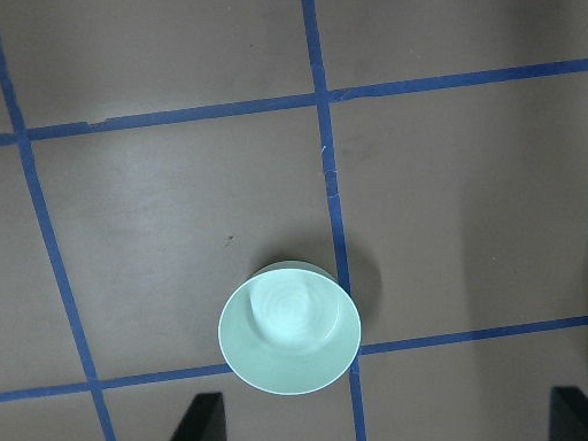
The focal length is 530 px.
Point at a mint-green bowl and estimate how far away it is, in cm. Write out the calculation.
Location: (288, 329)
Opposite edges: (239, 377), (340, 285)
Size in the image = √((340 − 239)² + (377 − 285)²) = 137 px
True size ≈ 11.9 cm
Depth = focal length × true size / size in the image = 530 × 11.9 / 137 = 46.0 cm
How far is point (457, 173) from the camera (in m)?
0.456
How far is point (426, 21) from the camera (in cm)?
41.7
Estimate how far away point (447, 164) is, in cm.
45.3
